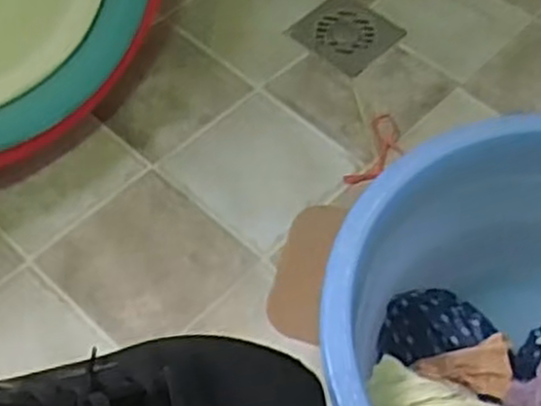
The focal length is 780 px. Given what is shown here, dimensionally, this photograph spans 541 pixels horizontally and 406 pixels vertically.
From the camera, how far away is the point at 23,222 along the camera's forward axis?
2.409 ft

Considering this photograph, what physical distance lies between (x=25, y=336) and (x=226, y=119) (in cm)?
30.0

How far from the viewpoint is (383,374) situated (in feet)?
1.820

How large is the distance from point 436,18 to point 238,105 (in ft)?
0.883

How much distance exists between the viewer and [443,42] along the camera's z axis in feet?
2.946

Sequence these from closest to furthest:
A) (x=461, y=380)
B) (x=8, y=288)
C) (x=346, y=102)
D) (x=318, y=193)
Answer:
(x=461, y=380)
(x=8, y=288)
(x=318, y=193)
(x=346, y=102)

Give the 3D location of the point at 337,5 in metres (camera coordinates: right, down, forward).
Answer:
(0.078, -0.231, 0.927)

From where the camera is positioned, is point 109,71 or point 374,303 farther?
point 109,71

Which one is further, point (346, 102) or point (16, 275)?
point (346, 102)

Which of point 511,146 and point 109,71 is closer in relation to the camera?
point 511,146

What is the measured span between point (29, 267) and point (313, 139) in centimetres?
30.6

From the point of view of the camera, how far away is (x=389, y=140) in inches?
31.83

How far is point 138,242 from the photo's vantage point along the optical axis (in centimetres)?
72.6

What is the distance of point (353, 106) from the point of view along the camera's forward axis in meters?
0.838

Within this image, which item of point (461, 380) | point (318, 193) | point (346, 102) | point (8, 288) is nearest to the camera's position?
point (461, 380)

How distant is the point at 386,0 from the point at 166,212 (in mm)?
392

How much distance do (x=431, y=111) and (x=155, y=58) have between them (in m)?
0.304

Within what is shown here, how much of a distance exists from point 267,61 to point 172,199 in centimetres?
21.0

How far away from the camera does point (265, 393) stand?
0.461 metres

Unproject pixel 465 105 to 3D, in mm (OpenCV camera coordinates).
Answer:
(204, -102, 828)

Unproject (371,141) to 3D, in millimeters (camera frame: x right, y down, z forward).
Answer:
(103, -63, 805)

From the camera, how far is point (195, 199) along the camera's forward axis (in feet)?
2.480

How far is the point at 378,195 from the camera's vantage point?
56.5 centimetres
